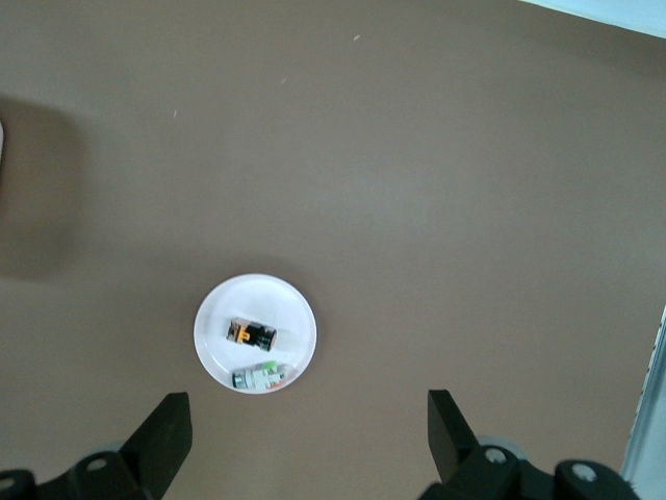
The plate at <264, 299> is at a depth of 24.1 inches.
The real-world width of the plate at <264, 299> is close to 7.2 inches.
